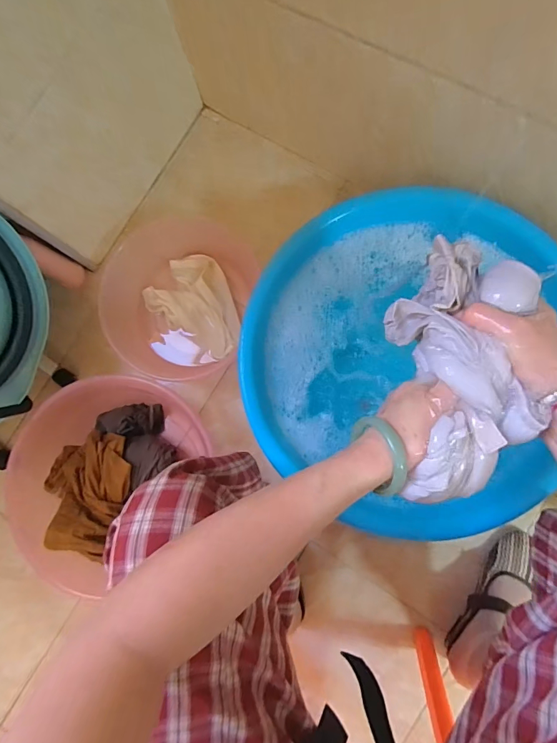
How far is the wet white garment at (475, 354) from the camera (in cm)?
33.8
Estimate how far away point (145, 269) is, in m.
0.675
